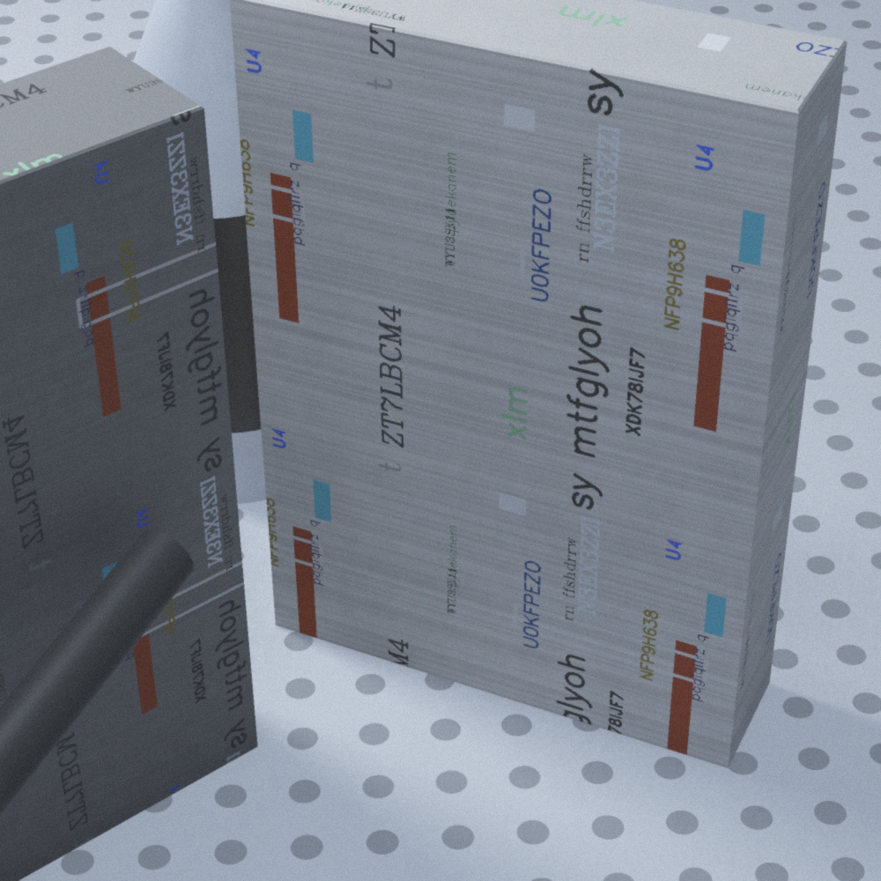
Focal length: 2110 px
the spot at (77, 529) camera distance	71.2 cm
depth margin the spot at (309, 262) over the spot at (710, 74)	10.0 cm
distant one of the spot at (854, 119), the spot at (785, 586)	the spot at (854, 119)
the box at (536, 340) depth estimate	74.1 cm
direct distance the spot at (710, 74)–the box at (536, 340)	12.1 cm
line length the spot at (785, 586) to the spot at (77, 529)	33.5 cm
